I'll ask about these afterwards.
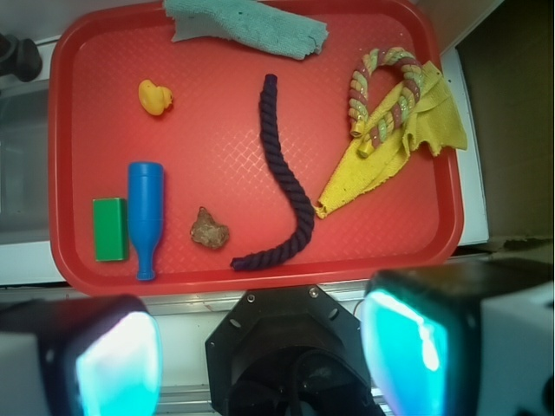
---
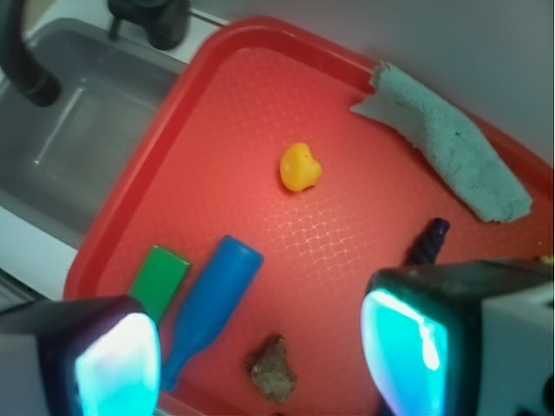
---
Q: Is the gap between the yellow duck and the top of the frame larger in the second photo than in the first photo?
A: Yes.
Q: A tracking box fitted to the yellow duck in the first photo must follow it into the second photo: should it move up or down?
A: Down.
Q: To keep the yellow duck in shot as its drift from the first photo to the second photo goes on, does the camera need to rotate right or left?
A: Right.
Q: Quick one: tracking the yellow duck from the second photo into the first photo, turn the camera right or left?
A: Left.
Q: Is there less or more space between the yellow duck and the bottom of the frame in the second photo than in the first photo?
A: Less.
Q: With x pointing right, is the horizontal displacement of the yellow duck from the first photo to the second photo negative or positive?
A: Positive.
